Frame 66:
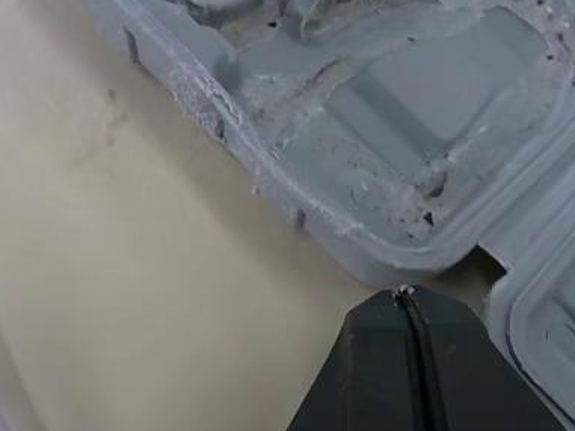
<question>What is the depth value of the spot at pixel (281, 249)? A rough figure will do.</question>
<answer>11 centimetres</answer>
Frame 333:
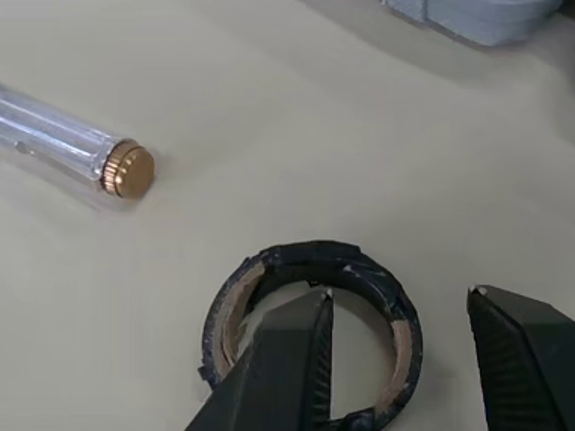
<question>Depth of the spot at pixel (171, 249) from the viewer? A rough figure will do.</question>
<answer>13 centimetres</answer>
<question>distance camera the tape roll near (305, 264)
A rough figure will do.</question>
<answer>12 centimetres</answer>
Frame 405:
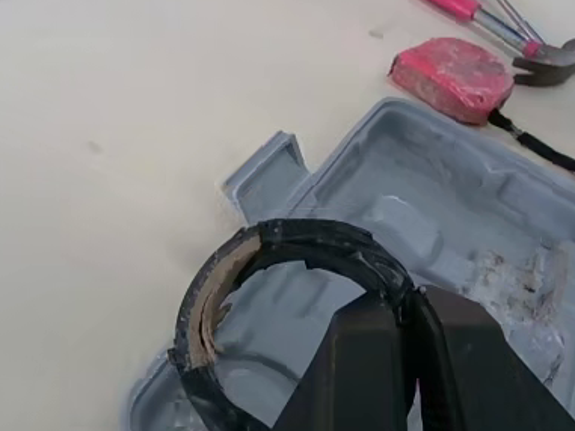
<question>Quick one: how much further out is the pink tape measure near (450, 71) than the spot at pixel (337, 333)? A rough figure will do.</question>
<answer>22 centimetres</answer>
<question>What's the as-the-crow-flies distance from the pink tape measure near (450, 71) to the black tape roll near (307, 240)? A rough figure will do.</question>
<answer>23 centimetres</answer>
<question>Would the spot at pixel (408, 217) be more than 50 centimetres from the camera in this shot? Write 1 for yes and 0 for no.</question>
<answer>0</answer>
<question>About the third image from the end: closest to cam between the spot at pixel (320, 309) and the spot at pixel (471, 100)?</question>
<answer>the spot at pixel (320, 309)</answer>
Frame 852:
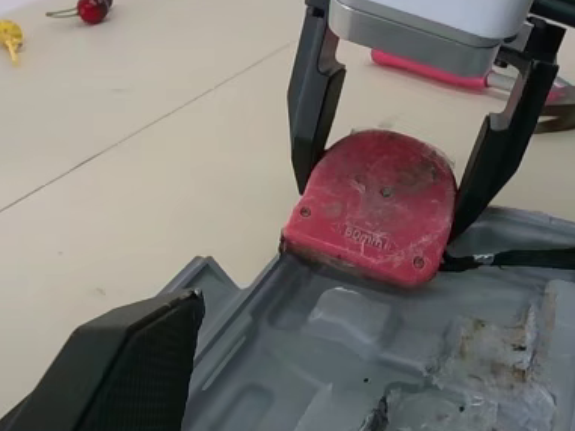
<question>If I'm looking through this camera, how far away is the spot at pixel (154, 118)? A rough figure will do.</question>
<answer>39 centimetres</answer>
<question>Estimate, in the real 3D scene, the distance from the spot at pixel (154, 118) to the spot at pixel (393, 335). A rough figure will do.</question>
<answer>25 centimetres</answer>
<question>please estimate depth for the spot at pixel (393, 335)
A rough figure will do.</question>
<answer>19 centimetres</answer>
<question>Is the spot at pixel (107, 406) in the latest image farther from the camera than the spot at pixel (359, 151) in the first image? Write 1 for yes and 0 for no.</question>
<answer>0</answer>
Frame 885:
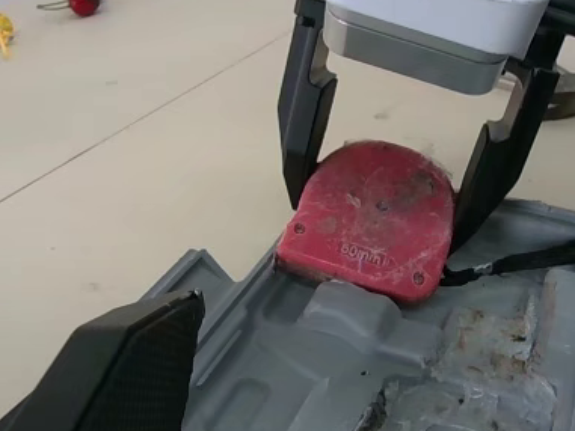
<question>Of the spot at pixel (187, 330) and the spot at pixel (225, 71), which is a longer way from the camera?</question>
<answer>the spot at pixel (225, 71)</answer>
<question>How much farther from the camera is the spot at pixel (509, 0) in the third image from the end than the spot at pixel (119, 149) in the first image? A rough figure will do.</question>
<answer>28 centimetres</answer>
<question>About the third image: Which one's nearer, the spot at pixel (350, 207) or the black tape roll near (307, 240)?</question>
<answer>the black tape roll near (307, 240)</answer>
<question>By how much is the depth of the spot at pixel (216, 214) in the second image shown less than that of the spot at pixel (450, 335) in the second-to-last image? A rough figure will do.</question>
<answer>6 centimetres</answer>
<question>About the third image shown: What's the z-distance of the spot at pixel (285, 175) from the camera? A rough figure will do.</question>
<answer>21 centimetres</answer>
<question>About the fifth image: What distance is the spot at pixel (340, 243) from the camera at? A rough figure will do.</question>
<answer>21 centimetres</answer>
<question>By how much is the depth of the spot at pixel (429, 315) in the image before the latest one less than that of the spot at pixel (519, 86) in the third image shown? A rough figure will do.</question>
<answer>13 centimetres</answer>
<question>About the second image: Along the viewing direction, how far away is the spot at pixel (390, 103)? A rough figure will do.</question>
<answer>14 centimetres</answer>
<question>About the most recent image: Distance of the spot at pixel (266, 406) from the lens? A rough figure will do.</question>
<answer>17 centimetres</answer>
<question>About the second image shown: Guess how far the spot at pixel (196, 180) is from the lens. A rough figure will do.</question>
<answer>13 centimetres</answer>
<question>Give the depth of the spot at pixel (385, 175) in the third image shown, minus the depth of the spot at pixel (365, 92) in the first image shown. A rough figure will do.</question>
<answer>11 centimetres</answer>
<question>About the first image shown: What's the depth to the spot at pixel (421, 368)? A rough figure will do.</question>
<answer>7 centimetres</answer>
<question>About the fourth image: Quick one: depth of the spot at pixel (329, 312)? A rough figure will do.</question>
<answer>20 centimetres</answer>
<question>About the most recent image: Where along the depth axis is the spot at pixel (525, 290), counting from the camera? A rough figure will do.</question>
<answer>19 centimetres</answer>
